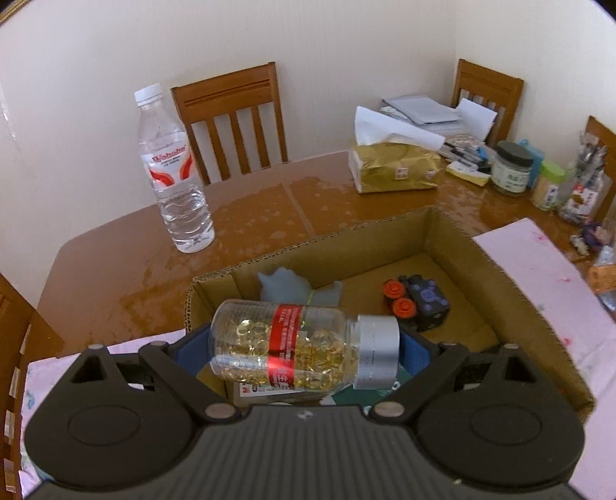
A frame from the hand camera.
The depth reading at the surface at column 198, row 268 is 348 millimeters.
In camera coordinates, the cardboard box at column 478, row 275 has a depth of 231 millimeters.
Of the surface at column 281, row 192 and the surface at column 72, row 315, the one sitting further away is the surface at column 281, row 192.
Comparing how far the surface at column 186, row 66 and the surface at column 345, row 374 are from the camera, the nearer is the surface at column 345, row 374.
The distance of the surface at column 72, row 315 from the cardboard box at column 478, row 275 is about 504 millimeters.
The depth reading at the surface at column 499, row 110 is 905 millimeters.
